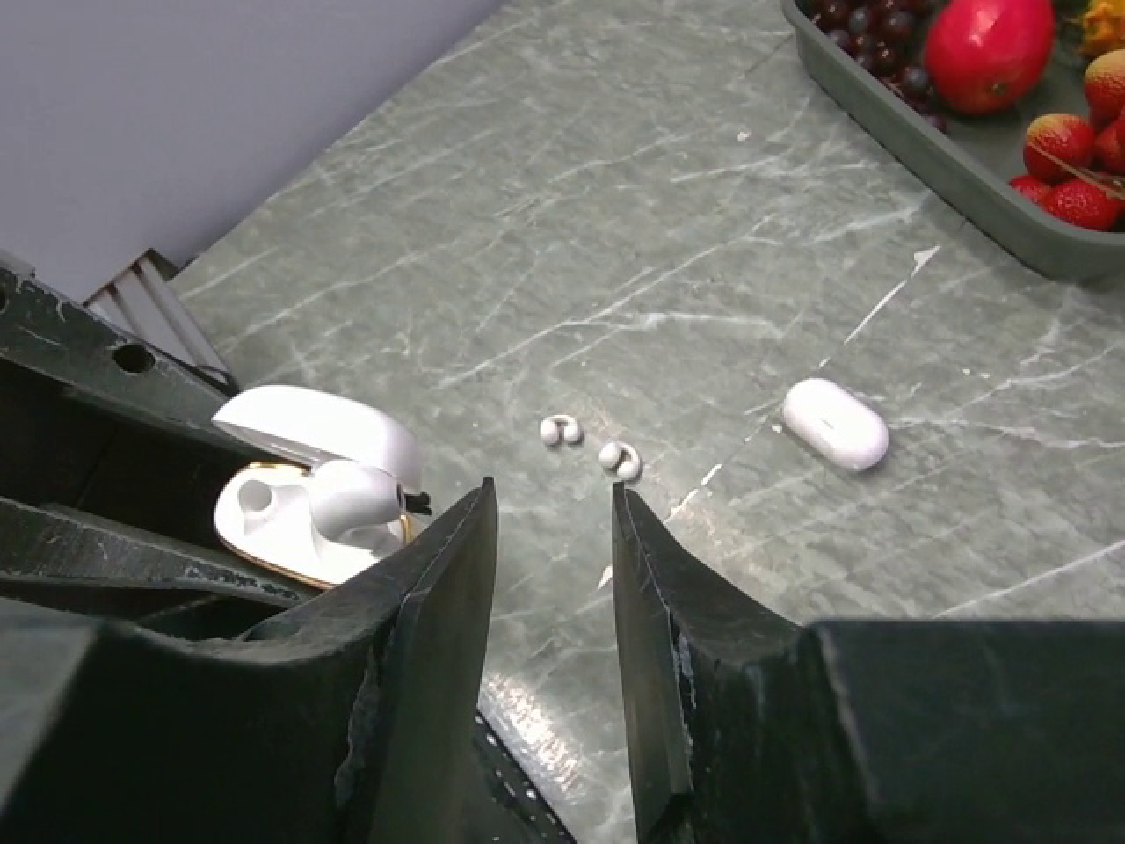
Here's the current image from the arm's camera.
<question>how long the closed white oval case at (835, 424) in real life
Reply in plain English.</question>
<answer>Based on the photo, the length of the closed white oval case at (835, 424) is estimated at 6.7 cm.</answer>
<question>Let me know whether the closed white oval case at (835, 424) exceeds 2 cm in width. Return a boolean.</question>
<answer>true</answer>
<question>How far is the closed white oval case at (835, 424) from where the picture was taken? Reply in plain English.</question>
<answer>The distance between the lens and the closed white oval case at (835, 424) is 41.0 cm.</answer>
